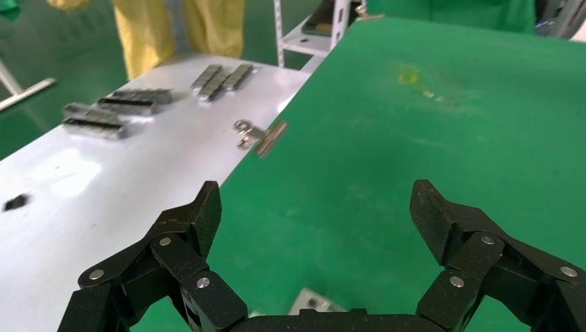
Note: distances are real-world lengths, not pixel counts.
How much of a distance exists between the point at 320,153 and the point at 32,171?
58.2 centimetres

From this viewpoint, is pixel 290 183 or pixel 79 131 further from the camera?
pixel 79 131

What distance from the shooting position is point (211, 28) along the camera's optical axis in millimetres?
801

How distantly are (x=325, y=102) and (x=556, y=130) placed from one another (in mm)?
338

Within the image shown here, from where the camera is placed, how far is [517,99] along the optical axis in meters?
0.489

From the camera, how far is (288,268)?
0.273m

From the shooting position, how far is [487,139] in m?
0.418

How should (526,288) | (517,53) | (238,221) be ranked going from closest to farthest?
(526,288)
(238,221)
(517,53)

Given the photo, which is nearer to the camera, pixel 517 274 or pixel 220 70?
pixel 517 274

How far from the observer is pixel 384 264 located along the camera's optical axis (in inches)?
10.88

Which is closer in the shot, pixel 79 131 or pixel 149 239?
pixel 149 239

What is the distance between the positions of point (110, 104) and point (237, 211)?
54.1 centimetres

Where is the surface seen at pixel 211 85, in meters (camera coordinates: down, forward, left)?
(-0.198, 0.705, 0.194)

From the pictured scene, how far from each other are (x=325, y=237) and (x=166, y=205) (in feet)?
1.010

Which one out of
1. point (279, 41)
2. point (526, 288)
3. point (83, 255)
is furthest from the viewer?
point (279, 41)

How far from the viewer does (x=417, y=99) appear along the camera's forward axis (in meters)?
0.488

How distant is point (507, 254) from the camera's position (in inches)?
4.06

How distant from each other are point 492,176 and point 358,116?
0.191m

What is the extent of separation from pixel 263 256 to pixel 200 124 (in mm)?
422

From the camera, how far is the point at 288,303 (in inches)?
9.91

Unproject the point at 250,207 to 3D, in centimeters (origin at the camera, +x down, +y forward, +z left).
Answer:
(4.1, 32.1, 4.6)

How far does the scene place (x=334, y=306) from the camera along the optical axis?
250mm

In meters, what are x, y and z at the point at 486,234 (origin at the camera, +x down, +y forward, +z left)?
(0.023, 0.107, -0.069)
